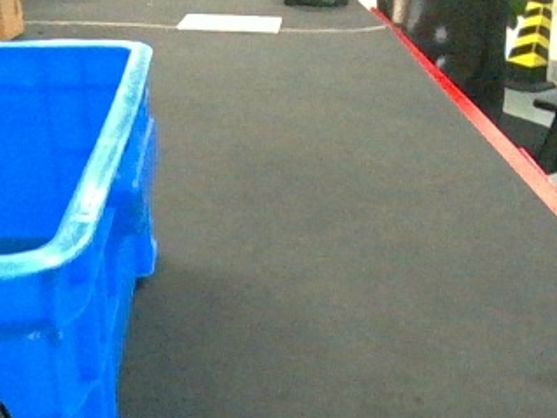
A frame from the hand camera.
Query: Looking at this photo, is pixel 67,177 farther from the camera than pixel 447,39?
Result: Nope.
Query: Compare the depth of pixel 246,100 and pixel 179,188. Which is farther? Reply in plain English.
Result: Pixel 246,100 is further away.
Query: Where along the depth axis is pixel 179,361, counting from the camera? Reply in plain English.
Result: It's 45.7 cm away.
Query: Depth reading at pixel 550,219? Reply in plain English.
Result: That's 71.2 cm.
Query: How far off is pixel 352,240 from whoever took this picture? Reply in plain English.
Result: Somewhere near 64.6 cm.
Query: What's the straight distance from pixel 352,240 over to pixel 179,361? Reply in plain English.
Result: Looks like 24.1 cm.
